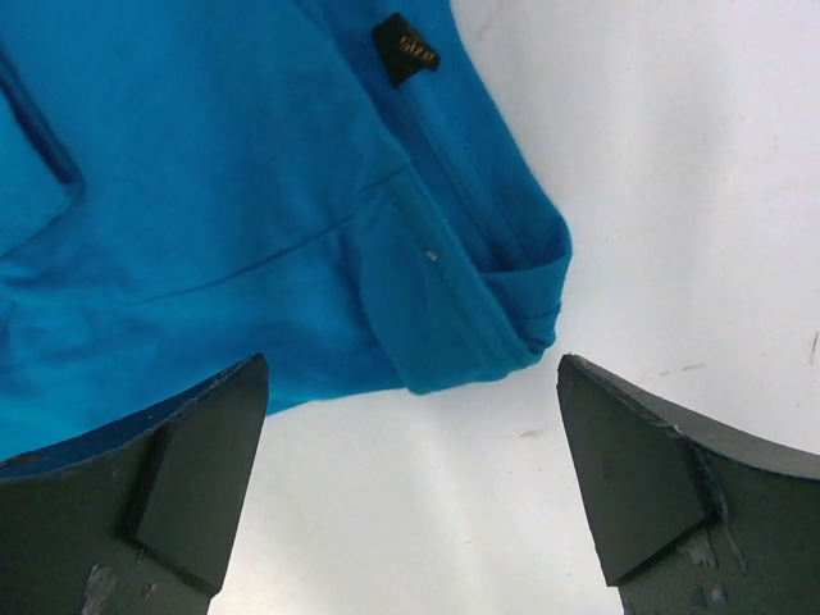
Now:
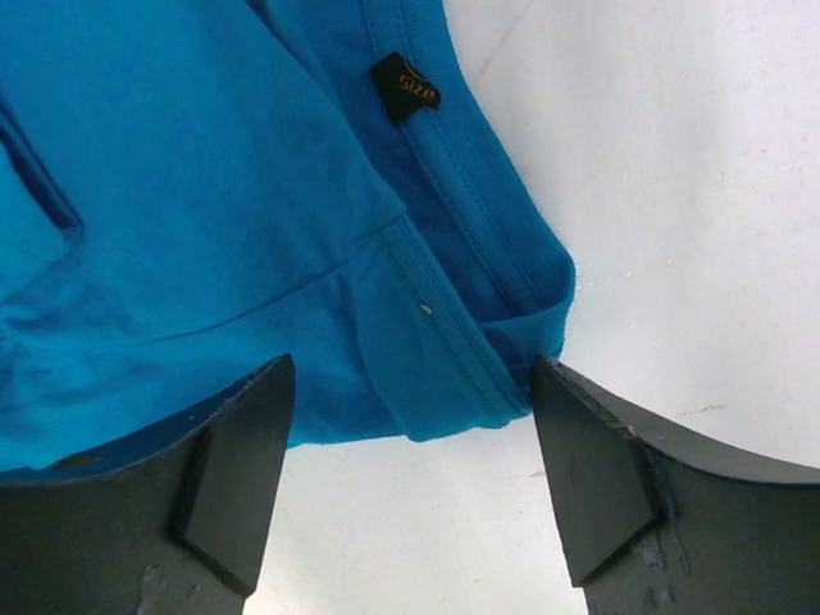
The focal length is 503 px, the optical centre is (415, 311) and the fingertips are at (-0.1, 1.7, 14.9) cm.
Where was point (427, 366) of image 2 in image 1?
[430, 315]
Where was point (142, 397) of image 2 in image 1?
[141, 356]
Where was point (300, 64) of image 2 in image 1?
[309, 19]
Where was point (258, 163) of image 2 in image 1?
[261, 119]
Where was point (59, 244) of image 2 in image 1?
[60, 199]
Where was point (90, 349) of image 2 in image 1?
[88, 306]
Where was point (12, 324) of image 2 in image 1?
[8, 283]
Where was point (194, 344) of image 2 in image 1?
[194, 301]
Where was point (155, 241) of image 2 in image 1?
[158, 194]
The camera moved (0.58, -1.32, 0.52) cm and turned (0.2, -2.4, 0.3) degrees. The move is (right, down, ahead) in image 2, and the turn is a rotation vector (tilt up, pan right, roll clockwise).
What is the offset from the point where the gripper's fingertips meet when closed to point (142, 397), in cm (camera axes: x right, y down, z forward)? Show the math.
Same point in image 1: (141, 356)
Lens distortion: small
With the camera's turn undone = (141, 356) rotated by (-0.2, 2.4, -0.3) degrees = (168, 358)
Parallax in y = 358 - 397 = -39 px
Pixels from centre = 358 - 311 = 47 px
Depth = (focal length × move down - pixels from centre × move ahead) / parallax = (503 × (-1.32) - 47 × 0.52) / (-39) = (-663.96 - 24.44) / (-39) = -688.4 / (-39) = 17.7 cm
Right of the camera ≈ -9.8 cm
Down from the camera ≈ 3.1 cm
From the fingertips = (right, down, depth) - fingertips = (-9.8, 3.1, 17.7) - (-0.1, 1.7, 14.9) = (-9.7, 1.4, 2.8) cm
Would closing now pinch that exact spot? no
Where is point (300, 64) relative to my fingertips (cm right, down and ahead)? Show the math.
Same point in image 1: (309, 19)
Lens distortion: small
With the camera's turn undone = (309, 19) rotated by (-0.2, 2.4, -0.3) degrees = (330, 24)
Parallax in y = 24 - 64 = -40 px
Pixels from centre = 24 - 311 = -287 px
Depth = (focal length × move down - pixels from centre × move ahead) / parallax = (503 × (-1.32) - (-287) × 0.52) / (-40) = (-663.96 - (-149.24)) / (-40) = -514.72 / (-40) = 12.9 cm
Right of the camera = (x - centre x) × depth / focal length = (300 - 415) × 12.9 / 503 = -2.9 cm
Down from the camera = (y - centre y) × depth / focal length = (64 - 311) × 12.9 / 503 = -6.3 cm
From the fingertips = (right, down, depth) - fingertips = (-2.9, -6.3, 12.9) - (-0.1, 1.7, 14.9) = (-2.8, -8.0, -2.0) cm
Would closing now pinch that exact spot? no
